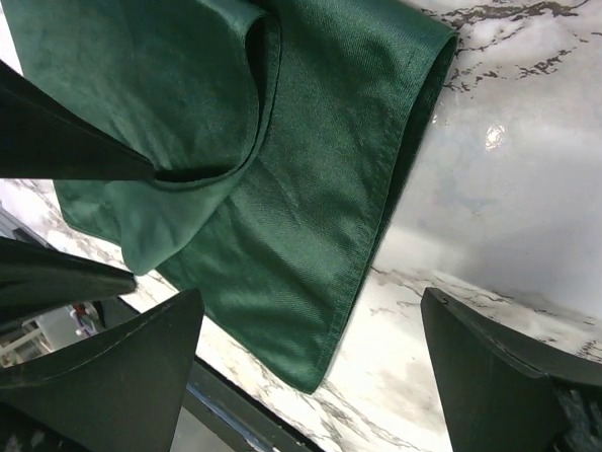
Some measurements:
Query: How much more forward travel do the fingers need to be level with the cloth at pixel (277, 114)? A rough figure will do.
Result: Measured along the approach axis, the fingertips are short of the cloth at pixel (277, 114) by 7 centimeters.
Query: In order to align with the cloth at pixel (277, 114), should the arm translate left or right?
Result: For alignment with the cloth at pixel (277, 114), the direction of travel is left.
